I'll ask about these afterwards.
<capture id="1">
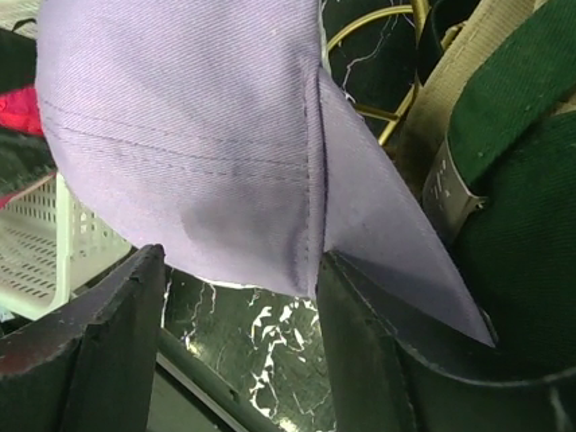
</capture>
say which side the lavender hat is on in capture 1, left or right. Left.
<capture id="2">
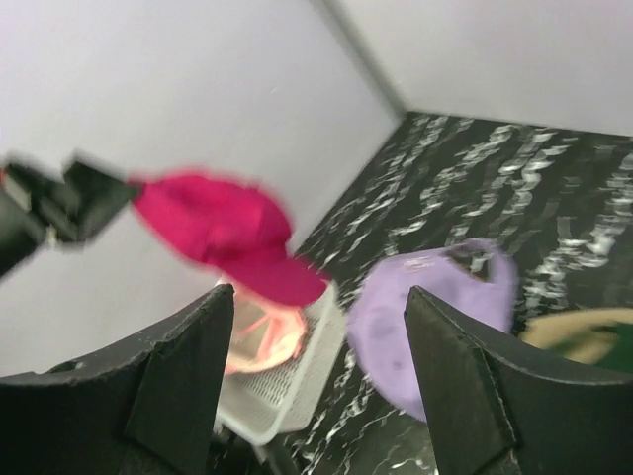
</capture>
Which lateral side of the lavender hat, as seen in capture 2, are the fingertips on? Left.
